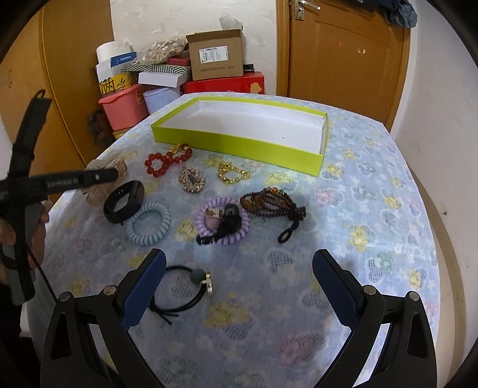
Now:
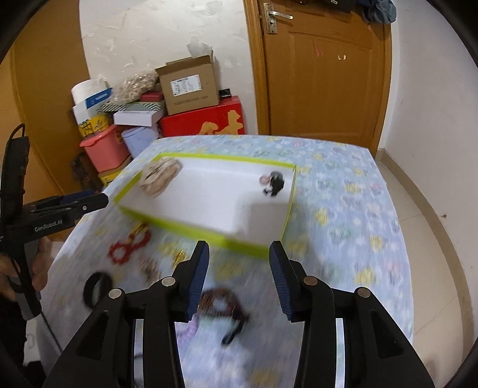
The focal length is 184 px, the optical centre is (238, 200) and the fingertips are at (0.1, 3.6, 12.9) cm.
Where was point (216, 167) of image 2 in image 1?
[252, 111]
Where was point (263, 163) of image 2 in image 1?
[297, 109]
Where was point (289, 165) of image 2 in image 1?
[320, 113]
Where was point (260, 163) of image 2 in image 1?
[294, 109]
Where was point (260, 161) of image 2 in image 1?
[294, 107]
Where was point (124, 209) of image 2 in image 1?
[164, 129]
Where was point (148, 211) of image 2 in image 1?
[191, 129]
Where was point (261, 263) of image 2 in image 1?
[306, 176]
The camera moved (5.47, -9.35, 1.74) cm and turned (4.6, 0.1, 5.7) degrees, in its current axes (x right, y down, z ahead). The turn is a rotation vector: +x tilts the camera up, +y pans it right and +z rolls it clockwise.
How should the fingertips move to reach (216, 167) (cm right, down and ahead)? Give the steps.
Match in image 1: (252, 111)
Lens distortion: too large to triangulate
Estimated depth ≈ 33.2 cm
Right of the camera = (x − centre x) × depth / focal length = (216 − 238) × 33.2 / 184 = -4.0 cm
Down from the camera = (y − centre y) × depth / focal length = (167 − 200) × 33.2 / 184 = -6.0 cm
From the fingertips = (right, down, depth) − fingertips = (-4.0, -6.0, 33.2) − (0.1, 3.6, 12.9) = (-4.1, -9.6, 20.3) cm
Between the fingers? no
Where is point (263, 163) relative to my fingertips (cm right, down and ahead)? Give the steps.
Match in image 1: (297, 109)
Lens distortion: too large to triangulate
Estimated depth ≈ 29.2 cm
Right of the camera ≈ 4.1 cm
Down from the camera ≈ -6.0 cm
From the fingertips = (right, down, depth) − fingertips = (4.1, -6.0, 29.2) − (0.1, 3.6, 12.9) = (4.0, -9.6, 16.3) cm
Between the fingers? no
